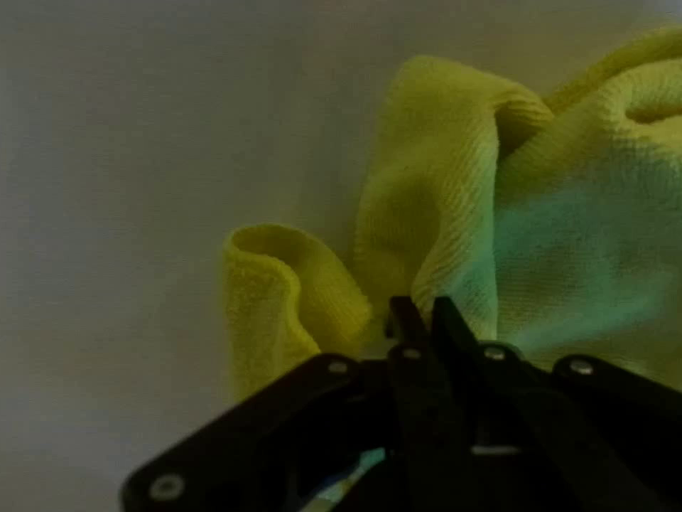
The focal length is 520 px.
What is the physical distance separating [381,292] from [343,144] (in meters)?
0.058

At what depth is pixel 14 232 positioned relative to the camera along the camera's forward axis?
274mm

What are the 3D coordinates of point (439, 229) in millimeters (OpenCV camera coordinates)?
(30, -8, 160)

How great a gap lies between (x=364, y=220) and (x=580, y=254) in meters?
0.072

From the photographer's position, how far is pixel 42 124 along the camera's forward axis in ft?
0.784

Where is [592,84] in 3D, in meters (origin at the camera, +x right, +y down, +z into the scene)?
(0.077, -0.052, 0.161)

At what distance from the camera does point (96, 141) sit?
23.3cm

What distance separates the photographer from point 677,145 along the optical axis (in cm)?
14.3

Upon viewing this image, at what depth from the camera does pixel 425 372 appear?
12.0cm

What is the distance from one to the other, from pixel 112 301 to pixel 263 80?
5.79 inches

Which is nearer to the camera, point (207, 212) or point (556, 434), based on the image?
point (556, 434)

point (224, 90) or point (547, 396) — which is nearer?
point (547, 396)

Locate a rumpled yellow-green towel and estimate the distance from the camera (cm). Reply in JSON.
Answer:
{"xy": [609, 235], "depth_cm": 16.3}

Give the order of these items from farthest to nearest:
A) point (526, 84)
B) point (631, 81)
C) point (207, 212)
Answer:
point (207, 212), point (526, 84), point (631, 81)

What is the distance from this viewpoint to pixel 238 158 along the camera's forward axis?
214 mm

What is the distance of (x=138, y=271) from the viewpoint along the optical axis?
0.256 m

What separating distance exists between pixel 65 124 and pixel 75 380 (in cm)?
15.5

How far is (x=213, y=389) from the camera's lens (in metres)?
0.271
